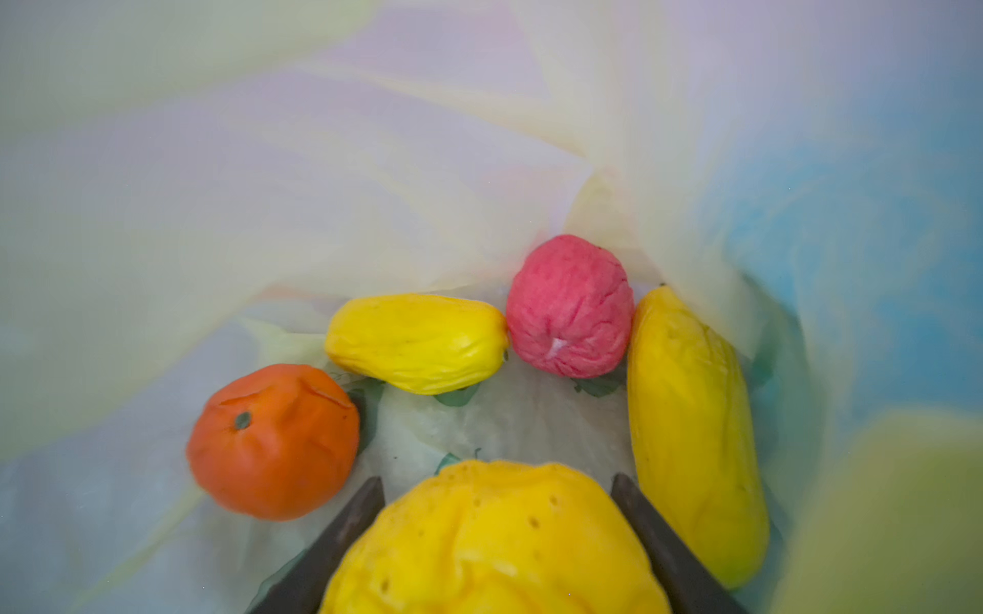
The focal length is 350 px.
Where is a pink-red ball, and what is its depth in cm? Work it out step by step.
Pixel: (570, 308)
Opposite edges: (506, 303), (631, 322)
Apparent size = sqrt((631 - 506)^2 + (322 - 303)^2) = 126 px
Real size: about 6.1 cm
Depth = focal length * real size / apparent size = 350 * 6.1 / 126 = 16.9 cm
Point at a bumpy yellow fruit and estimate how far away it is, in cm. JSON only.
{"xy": [494, 548], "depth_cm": 6.0}
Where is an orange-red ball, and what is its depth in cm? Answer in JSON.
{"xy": [274, 441], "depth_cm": 16.0}
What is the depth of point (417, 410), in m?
0.211
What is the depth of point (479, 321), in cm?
18.3
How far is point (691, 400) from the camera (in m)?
0.142
